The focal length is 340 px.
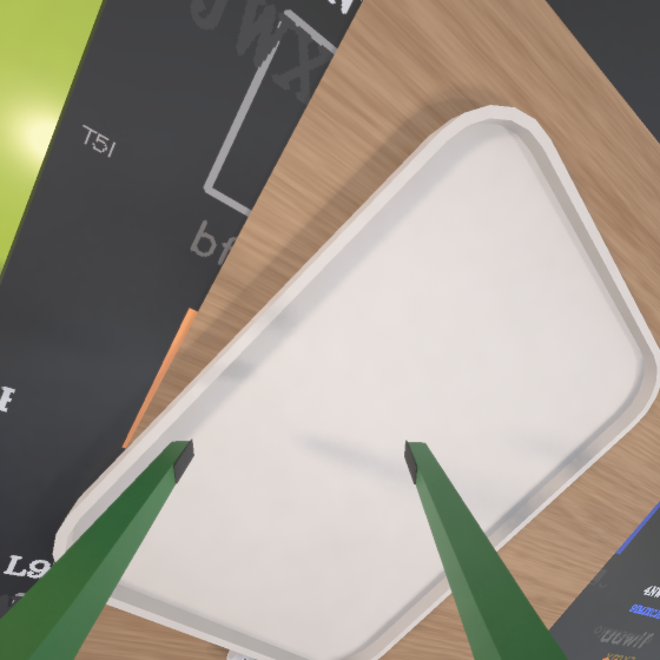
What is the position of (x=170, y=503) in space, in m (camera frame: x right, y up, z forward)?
(-0.080, -0.087, 0.171)

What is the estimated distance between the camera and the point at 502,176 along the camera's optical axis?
0.517 feet

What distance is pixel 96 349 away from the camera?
0.476 feet

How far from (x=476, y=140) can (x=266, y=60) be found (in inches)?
3.62

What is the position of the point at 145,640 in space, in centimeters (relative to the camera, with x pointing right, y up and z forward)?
(-10.7, -17.9, 19.8)

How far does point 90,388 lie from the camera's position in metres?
0.15

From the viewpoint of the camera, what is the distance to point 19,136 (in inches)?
22.98

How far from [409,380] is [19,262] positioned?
0.17 metres

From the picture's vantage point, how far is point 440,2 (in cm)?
13.3

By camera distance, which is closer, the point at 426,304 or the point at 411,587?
the point at 426,304

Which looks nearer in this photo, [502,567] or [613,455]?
[502,567]

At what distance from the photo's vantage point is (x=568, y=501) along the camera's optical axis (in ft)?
0.81

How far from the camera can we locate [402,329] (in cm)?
17.0

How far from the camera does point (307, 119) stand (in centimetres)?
13.5

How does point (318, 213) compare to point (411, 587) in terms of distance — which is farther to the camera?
point (411, 587)

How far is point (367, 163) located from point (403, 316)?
7.1cm

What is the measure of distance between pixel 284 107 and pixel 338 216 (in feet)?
0.15
